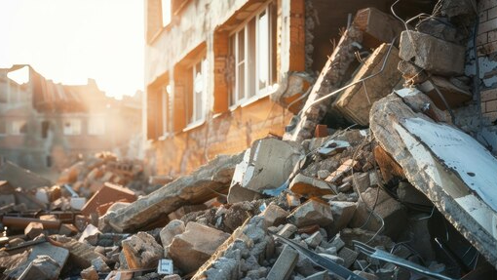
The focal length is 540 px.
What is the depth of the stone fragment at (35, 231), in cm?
652.3
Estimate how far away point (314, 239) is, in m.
3.725
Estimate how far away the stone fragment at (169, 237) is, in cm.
466.8
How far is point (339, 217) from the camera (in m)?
4.090
